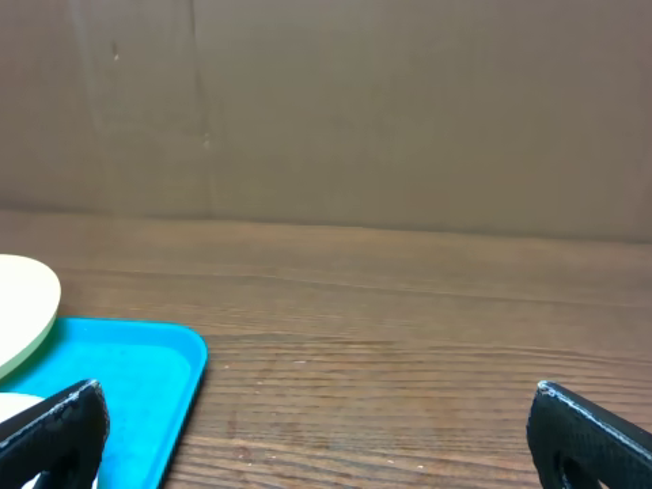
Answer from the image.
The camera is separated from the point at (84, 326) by 38 cm.
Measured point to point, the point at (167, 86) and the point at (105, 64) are 8 cm apart.
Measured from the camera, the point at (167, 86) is 55 cm away.
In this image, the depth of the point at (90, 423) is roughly 9 cm.
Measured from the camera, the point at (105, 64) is 54 cm away.
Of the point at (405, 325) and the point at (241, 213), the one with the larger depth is the point at (241, 213).
